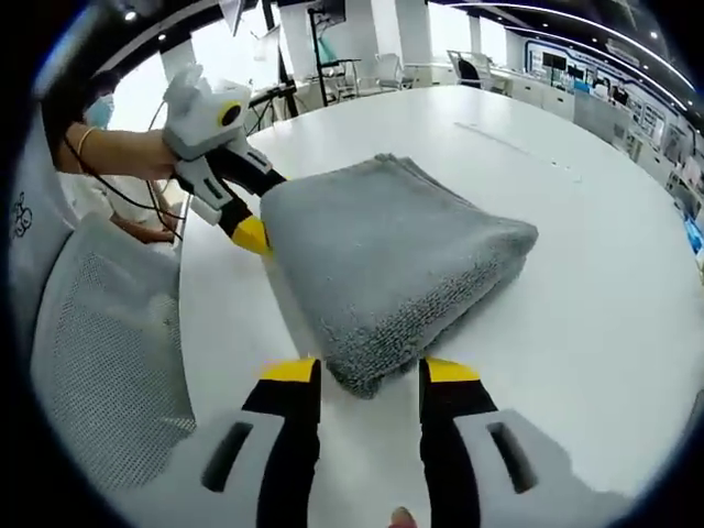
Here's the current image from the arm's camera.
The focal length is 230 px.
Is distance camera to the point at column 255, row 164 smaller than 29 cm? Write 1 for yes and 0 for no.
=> 1
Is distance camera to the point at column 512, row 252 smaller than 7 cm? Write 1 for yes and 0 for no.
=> 0
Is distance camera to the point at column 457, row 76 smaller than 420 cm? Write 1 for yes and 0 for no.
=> 1
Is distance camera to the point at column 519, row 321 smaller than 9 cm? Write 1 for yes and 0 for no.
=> 0
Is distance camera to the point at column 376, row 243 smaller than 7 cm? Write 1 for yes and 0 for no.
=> 0
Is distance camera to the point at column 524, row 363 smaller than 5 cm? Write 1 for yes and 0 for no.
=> 0
